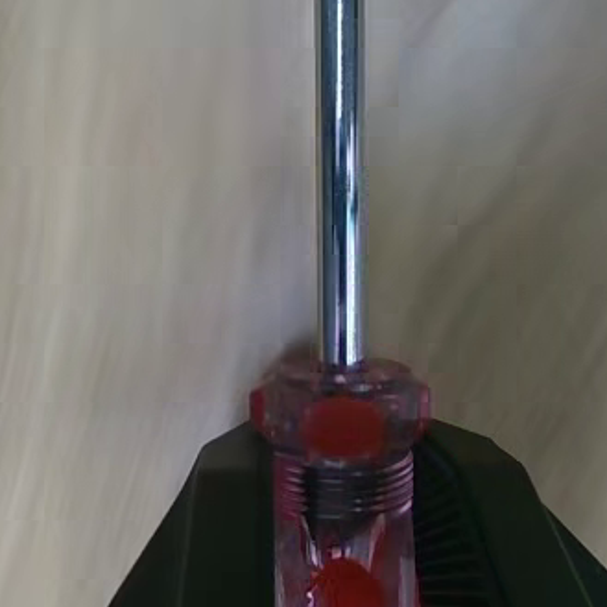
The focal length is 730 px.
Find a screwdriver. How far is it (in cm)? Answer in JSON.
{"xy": [340, 414], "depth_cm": 8.6}
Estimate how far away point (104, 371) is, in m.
0.109
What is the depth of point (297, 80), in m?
0.093
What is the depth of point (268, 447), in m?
0.088
